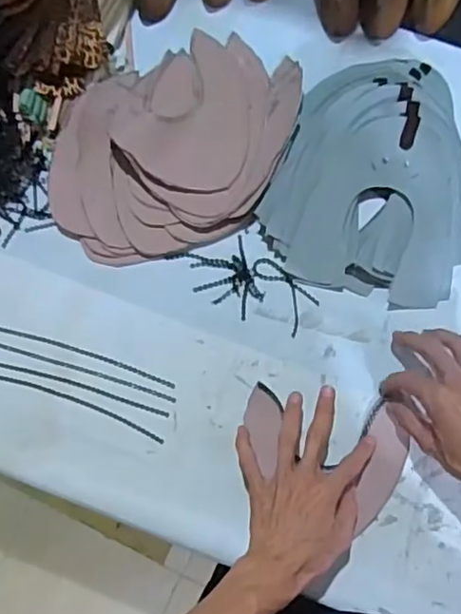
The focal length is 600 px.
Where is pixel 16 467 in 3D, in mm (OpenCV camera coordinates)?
(-229, 172, 628)

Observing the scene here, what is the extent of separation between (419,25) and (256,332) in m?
0.346

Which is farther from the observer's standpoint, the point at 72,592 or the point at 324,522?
the point at 72,592

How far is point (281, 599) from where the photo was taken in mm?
448

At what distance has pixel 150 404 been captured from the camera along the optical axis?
2.058 feet

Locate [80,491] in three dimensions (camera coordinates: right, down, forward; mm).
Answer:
(-159, 195, 613)

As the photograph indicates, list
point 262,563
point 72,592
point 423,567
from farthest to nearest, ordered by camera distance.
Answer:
1. point 72,592
2. point 423,567
3. point 262,563

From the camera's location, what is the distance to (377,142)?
58.0 cm

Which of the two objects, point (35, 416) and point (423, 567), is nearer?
point (423, 567)

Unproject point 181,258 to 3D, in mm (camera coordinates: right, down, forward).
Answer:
(-52, -49, 652)

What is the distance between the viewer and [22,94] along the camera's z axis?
2.219ft

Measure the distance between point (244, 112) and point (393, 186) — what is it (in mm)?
184

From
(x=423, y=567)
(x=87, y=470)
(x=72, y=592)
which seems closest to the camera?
(x=423, y=567)

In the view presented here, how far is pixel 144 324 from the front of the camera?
0.647m

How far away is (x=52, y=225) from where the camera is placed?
68.7 cm

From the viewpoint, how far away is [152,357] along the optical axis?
2.098ft

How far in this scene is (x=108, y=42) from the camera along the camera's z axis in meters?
0.697

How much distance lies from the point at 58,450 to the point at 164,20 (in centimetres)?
48.1

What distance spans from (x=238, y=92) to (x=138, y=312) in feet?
0.838

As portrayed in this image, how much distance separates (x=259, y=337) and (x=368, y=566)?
25.7 cm

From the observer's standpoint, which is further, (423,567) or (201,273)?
(201,273)

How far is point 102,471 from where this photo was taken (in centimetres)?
61.4

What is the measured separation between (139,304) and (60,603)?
1083mm
